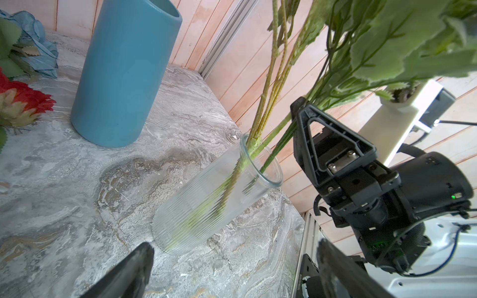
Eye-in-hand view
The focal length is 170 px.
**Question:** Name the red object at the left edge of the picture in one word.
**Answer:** Flower

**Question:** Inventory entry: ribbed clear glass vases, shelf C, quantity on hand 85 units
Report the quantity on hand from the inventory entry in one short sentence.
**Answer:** The quantity on hand is 85 units.

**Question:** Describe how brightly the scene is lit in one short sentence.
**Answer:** The scene is brightly lit.

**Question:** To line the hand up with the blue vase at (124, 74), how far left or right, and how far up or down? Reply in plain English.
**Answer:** It needs 132 mm to the left and 77 mm up.

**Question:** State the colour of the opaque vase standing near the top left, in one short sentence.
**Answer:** The opaque vase is blue.

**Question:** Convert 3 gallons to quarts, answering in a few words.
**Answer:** 12 quarts

